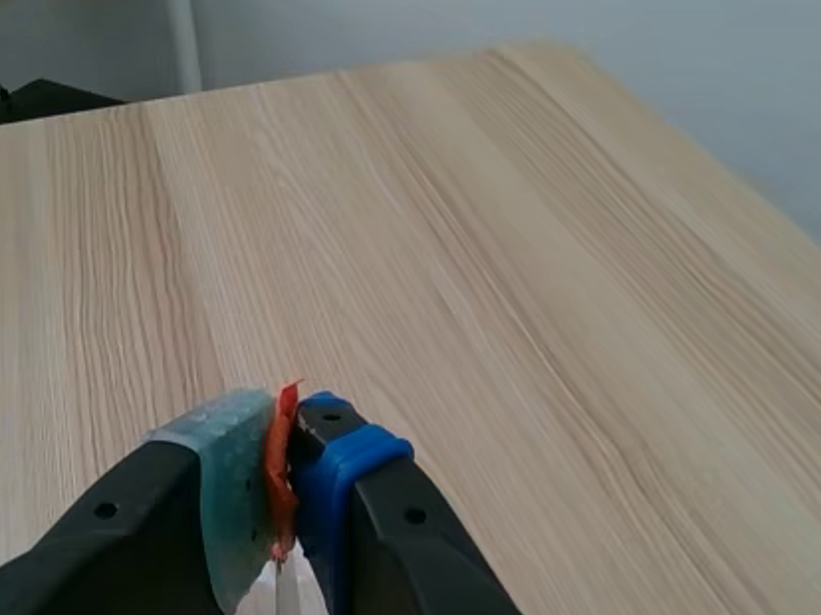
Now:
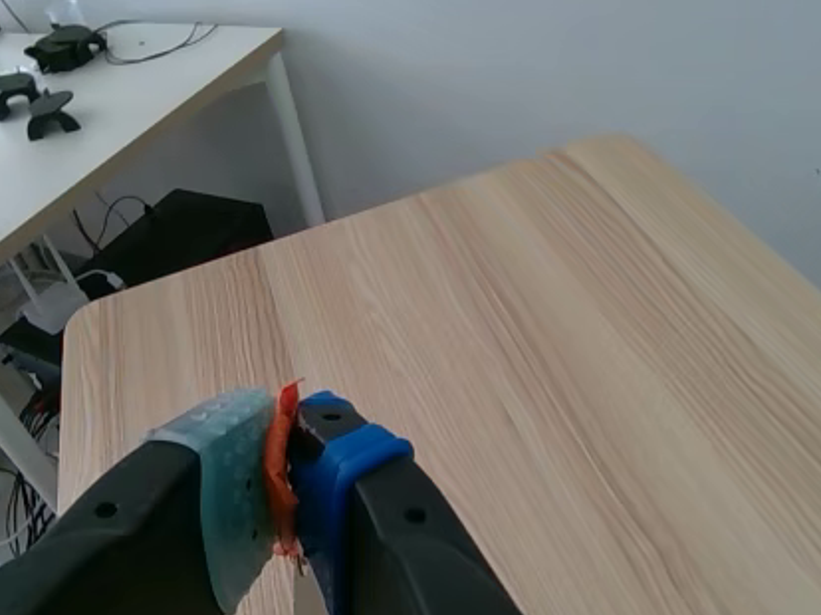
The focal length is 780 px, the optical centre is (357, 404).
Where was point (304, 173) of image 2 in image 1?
[190, 78]
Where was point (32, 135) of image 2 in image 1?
out of view
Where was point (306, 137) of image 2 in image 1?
[197, 37]
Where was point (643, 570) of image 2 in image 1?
[603, 470]
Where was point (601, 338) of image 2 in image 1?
[546, 229]
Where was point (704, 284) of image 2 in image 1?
[655, 188]
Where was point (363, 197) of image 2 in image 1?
hidden
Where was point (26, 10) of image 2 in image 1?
out of view
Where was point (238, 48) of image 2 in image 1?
out of view
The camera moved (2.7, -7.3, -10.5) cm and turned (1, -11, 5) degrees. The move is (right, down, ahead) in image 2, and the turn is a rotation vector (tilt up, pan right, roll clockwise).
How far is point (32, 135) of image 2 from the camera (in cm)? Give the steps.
Match in image 1: out of view, so can't triangulate
Depth ≈ 109.9 cm
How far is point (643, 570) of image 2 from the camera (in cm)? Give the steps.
Match in image 1: (603, 470)
Lens distortion: small
With the camera's turn undone = (603, 470) rotated by (-1, 11, -5) degrees = (787, 459)
Disparity in x = 787 - 643 = 144 px
Pixels from centre = 787 - 357 = 430 px
Depth = (focal length × move right - pixels from centre × move ahead) / disparity = (780 × 2.7 - 430 × (-10.5)) / 144 = (2106 - (-4515)) / 144 = 6621 / 144 = 46.0 cm
